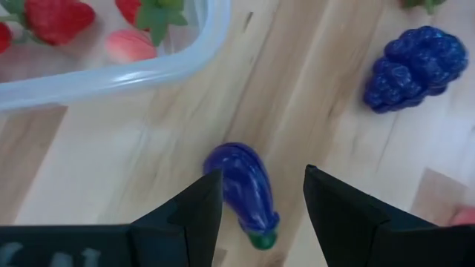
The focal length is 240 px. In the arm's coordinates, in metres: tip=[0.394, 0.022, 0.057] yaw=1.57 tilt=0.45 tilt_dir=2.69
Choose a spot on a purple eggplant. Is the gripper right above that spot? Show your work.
Purple eggplant: at (243, 185)
Where the gripper would land: (246, 171)
Gap right in the image ≈ -0.002 m
Gap up in the image ≈ -0.008 m
Image right, in the arm's axes = (cos(yaw), sin(yaw)) = (cos(1.57), sin(1.57)) = (0.001, 1.000)
Image up, in the arm's axes = (-sin(yaw), cos(yaw)) = (-1.000, 0.001)
Move = gap right · image right + gap up · image up = -0.002 · (0.001, 1.000) + (-0.008) · (-1.000, 0.001) = (0.008, -0.002) m
Target = tip + move = (0.394, 0.022) + (0.008, -0.002) = (0.402, 0.020) m
Distance to move = √(0.008² + (-0.002)²) = 0.008 m
Lined up (within 0.02 m)? 0.008 < 0.02, so yes
